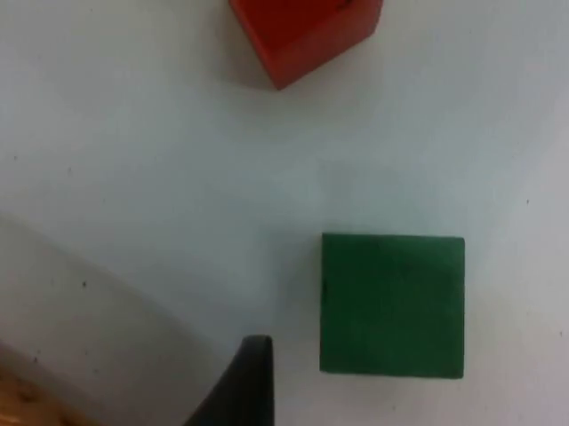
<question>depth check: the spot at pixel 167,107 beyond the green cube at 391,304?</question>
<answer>Yes.</answer>
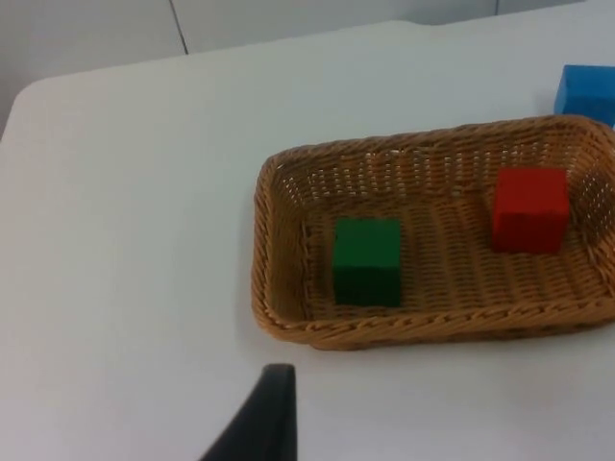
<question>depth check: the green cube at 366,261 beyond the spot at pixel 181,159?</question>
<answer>No.</answer>
